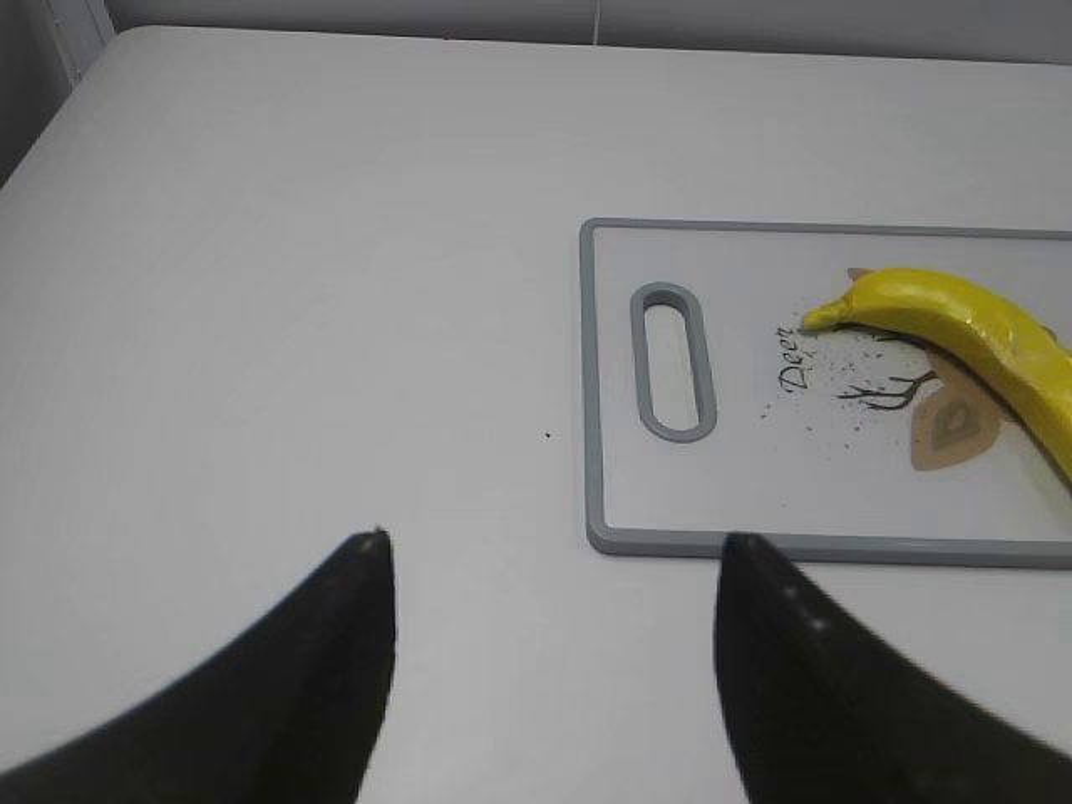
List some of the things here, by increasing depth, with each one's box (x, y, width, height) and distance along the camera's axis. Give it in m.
1. white cutting board: [583, 221, 489, 345], 0.404 m
2. yellow banana: [802, 268, 270, 213], 0.413 m

